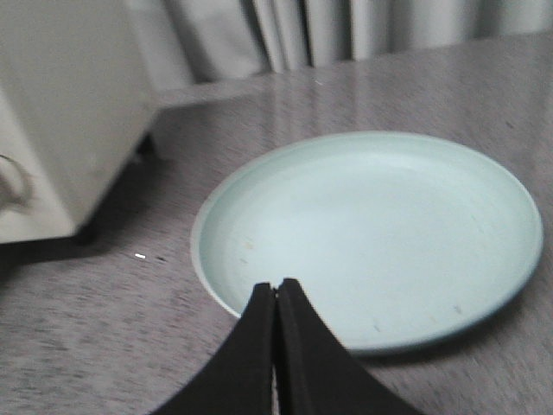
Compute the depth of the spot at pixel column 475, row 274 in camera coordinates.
233 millimetres

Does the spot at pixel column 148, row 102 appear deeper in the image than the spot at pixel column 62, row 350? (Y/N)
Y

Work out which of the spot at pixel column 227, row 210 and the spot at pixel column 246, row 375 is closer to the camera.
The spot at pixel column 246, row 375

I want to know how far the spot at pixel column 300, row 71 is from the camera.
573 millimetres

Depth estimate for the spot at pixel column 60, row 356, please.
241 millimetres

